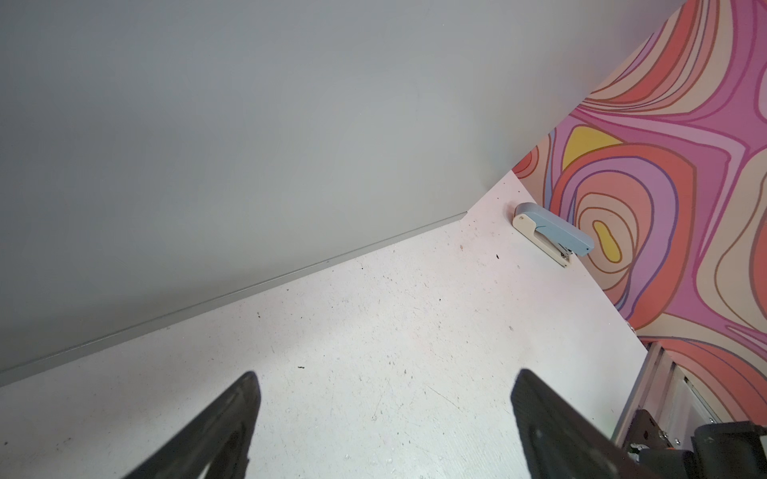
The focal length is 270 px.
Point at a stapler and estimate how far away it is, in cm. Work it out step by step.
Position in the image: (549, 234)
Opposite edges: (516, 206), (582, 256)
Apparent size = sqrt((582 - 516)**2 + (256 - 206)**2) = 83 px
Actual size ~ 15.3 cm
Distance from the camera = focal length * actual size / apparent size = 270 * 15.3 / 83 = 49.8 cm
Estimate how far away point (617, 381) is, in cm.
45.0
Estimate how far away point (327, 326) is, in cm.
29.0
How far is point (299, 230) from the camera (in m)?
0.22
